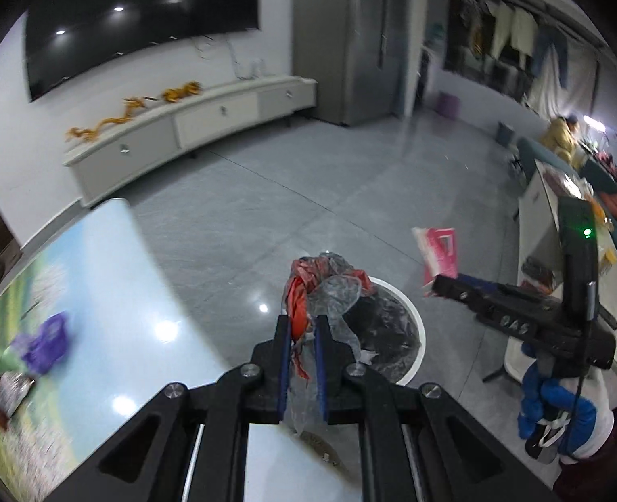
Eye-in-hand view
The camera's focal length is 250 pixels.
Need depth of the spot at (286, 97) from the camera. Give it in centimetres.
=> 155 cm
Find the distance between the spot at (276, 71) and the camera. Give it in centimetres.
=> 165 cm
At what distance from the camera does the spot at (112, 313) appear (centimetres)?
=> 19 cm
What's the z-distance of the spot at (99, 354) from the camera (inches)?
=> 6 in
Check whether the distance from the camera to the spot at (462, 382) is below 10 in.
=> no
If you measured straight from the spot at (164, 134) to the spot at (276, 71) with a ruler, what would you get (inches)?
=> 45 in
